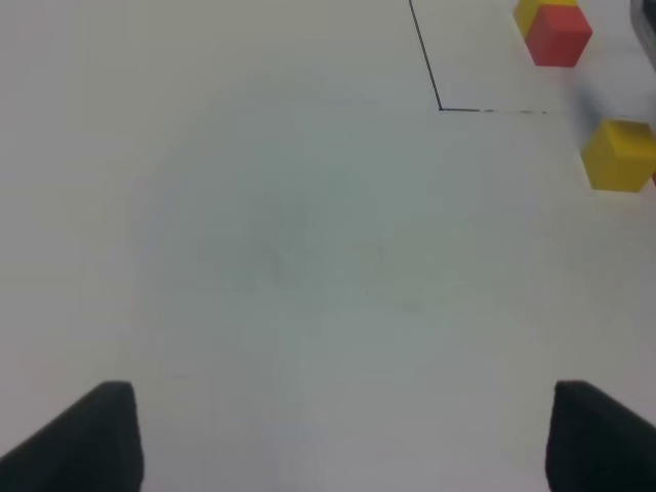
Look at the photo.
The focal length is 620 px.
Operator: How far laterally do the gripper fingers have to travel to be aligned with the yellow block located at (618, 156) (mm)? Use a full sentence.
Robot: Lining my fingers up with the yellow block located at (618, 156) takes a sideways move of 216 millimetres to the right.
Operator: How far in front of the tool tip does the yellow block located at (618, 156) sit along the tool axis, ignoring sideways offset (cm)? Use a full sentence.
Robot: Counting only the direction the gripper points, the yellow block located at (618, 156) is ahead of the jaw tips by 36.5 centimetres.
